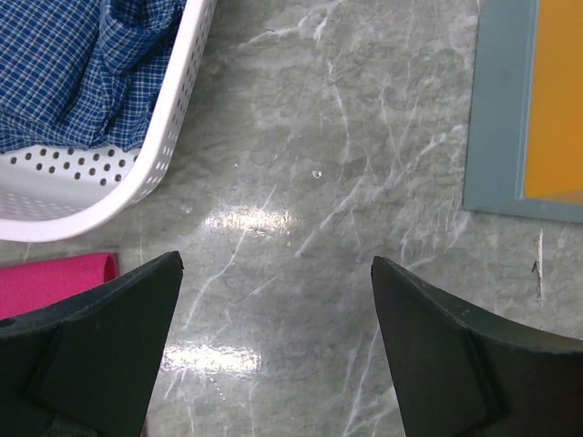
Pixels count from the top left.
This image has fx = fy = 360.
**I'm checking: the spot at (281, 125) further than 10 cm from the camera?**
Yes

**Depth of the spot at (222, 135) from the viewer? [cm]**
About 28.5 cm from the camera.

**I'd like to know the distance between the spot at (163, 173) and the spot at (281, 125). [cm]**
roughly 9.9 cm

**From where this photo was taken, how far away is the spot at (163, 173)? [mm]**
267 mm from the camera.

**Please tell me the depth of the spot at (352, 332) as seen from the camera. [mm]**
It's roughly 276 mm from the lens.

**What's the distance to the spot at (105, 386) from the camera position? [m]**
0.090 m from the camera.

